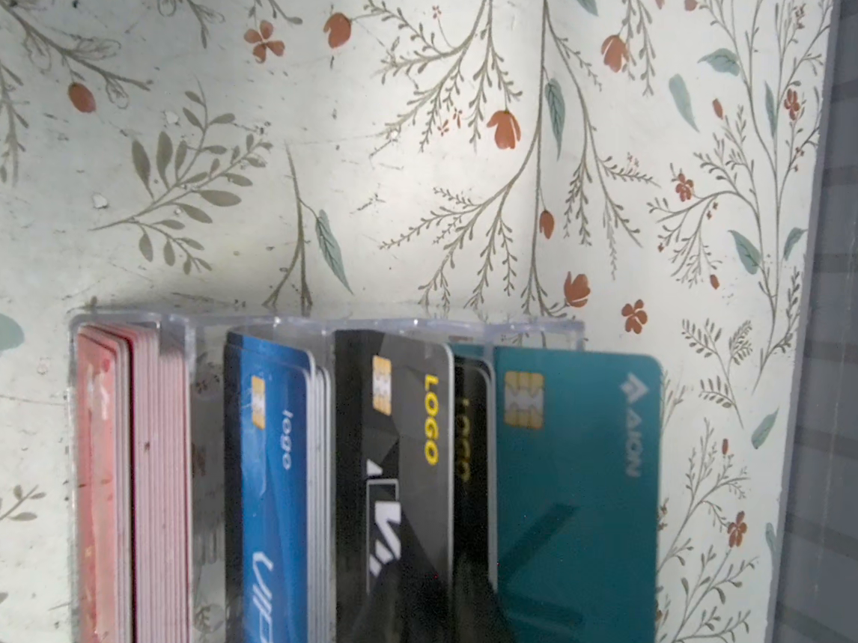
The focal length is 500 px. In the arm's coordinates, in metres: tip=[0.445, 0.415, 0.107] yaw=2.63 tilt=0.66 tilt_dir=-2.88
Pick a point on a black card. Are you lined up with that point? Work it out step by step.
Black card: pixel (403, 456)
Where the gripper would land if lowered straight down: (429, 589)
Gap right in the image ≈ -0.003 m
Gap up in the image ≈ 0.022 m
Image right, in the arm's axes = (cos(yaw), sin(yaw)) = (cos(2.63), sin(2.63)) = (-0.872, 0.490)
Image up, in the arm's axes = (-sin(yaw), cos(yaw)) = (-0.490, -0.872)
Move = gap right × image right + gap up × image up = -0.003 × (-0.872, 0.490) + 0.022 × (-0.490, -0.872) = (-0.008, -0.021) m
Goal = tip + move = (0.445, 0.415) + (-0.008, -0.021) = (0.437, 0.394) m
Distance to move = √((-0.008)² + (-0.021)²) = 0.022 m
Lined up (within 0.02 m)? 0.022 ≥ 0.02, so no
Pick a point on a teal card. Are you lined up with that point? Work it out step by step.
Teal card: pixel (575, 486)
Where the gripper would land if lowered straight down: (429, 589)
Gap right in the image ≈ 0.031 m
Gap up in the image ≈ 0.014 m
Image right, in the arm's axes = (cos(yaw), sin(yaw)) = (cos(2.63), sin(2.63)) = (-0.872, 0.490)
Image up, in the arm's axes = (-sin(yaw), cos(yaw)) = (-0.490, -0.872)
Move = gap right × image right + gap up × image up = 0.031 × (-0.872, 0.490) + 0.014 × (-0.490, -0.872) = (-0.034, 0.003) m
Goal = tip + move = (0.445, 0.415) + (-0.034, 0.003) = (0.411, 0.418) m
Distance to move = √((-0.034)² + 0.003²) = 0.034 m
Lined up (within 0.02 m)? 0.034 ≥ 0.02, so no
